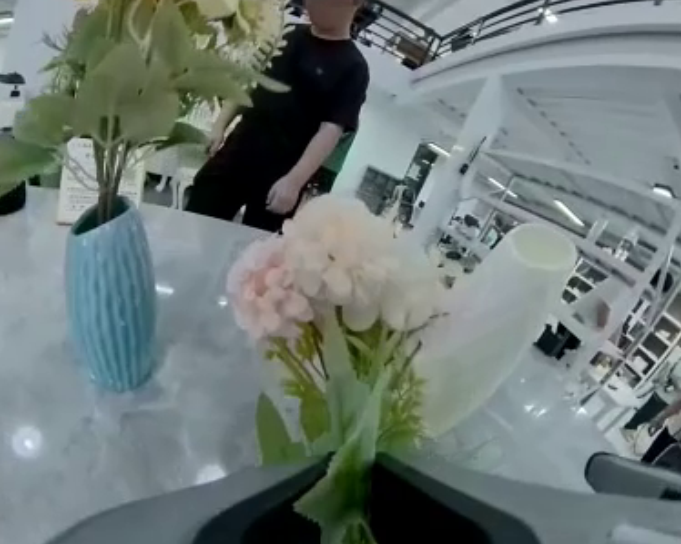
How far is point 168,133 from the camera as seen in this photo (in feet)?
0.44

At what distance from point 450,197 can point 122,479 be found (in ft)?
9.72

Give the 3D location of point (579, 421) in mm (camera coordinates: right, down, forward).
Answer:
(425, 249, 339)

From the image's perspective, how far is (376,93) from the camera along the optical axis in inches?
197.87

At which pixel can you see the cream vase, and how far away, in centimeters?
(503,322), 17.5 centimeters

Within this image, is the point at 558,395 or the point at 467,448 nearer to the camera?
the point at 467,448

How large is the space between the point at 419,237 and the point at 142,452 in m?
2.93

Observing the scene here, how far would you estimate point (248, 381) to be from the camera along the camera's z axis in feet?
0.70

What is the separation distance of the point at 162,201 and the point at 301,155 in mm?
2154

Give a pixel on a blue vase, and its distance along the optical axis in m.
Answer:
[113, 297], 0.127 m

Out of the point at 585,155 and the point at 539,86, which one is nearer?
the point at 539,86

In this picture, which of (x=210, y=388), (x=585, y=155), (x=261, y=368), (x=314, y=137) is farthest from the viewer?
(x=585, y=155)

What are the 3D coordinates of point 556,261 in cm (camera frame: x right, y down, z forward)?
(15.2, -1.3, 16.5)

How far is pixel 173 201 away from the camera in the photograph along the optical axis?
2302mm

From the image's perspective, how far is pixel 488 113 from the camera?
2.38m

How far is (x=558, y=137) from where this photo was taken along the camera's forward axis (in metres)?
3.11

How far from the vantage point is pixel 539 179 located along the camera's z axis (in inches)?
85.47

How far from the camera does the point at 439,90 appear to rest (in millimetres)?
3493

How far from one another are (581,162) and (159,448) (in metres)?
5.21
